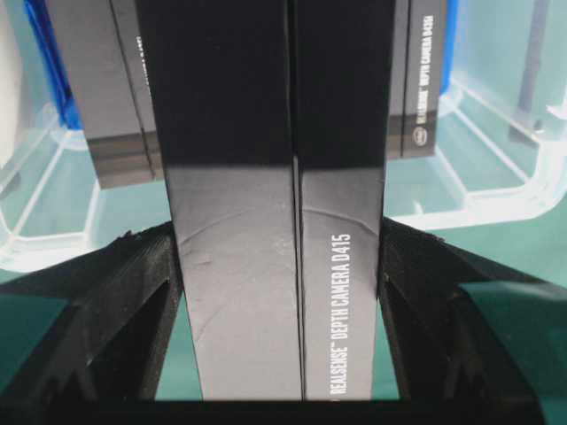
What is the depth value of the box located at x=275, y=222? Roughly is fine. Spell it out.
fourteen centimetres
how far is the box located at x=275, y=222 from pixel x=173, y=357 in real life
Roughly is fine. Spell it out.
forty-five centimetres
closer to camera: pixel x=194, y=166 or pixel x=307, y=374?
pixel x=194, y=166
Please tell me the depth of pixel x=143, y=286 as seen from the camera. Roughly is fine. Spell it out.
thirteen centimetres
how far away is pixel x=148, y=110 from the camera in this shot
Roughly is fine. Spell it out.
thirty-one centimetres
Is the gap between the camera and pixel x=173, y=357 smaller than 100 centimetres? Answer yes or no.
yes
